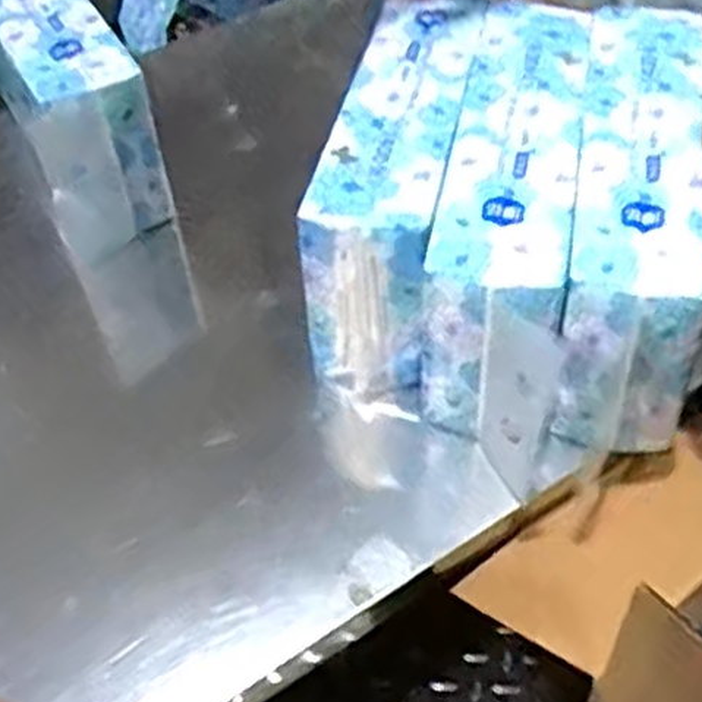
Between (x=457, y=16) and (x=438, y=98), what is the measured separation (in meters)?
0.123

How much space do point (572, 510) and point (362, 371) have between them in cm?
18.1

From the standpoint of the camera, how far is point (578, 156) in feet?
2.137

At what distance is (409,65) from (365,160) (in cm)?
11.8

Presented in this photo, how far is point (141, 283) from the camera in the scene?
907 millimetres

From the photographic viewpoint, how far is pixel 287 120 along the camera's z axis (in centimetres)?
146.9

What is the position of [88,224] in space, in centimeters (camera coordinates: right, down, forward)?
(-22.7, -10.9, 81.6)

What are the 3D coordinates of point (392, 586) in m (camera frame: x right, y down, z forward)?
(0.027, 0.153, 0.621)

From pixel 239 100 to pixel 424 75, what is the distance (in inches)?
27.09

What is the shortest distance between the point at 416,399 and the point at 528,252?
170 millimetres

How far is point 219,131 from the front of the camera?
1.368 metres

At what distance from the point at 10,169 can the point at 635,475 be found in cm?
84.2

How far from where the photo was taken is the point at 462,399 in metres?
0.669

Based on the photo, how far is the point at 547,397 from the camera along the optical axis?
2.095 ft

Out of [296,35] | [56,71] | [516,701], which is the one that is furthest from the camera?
[296,35]

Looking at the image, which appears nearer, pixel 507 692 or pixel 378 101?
pixel 378 101

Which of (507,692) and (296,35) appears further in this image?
(296,35)

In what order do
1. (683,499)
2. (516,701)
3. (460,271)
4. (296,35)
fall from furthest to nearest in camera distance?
(296,35), (516,701), (683,499), (460,271)

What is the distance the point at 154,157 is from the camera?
32.11 inches

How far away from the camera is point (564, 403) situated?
647 mm

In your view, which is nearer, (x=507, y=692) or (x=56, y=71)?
(x=56, y=71)

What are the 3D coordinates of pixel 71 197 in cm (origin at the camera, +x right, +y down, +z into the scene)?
(-23.6, -13.0, 79.4)

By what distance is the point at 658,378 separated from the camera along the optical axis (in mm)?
621
